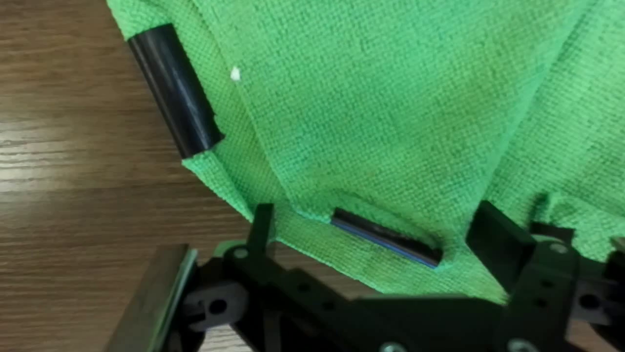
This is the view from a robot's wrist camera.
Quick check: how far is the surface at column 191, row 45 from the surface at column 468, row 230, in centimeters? 14.1 centimeters.
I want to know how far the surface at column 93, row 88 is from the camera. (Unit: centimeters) 14.9 centimeters.
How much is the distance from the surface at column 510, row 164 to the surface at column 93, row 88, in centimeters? 17.6 centimeters.
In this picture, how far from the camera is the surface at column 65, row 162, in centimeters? 15.7 centimeters.
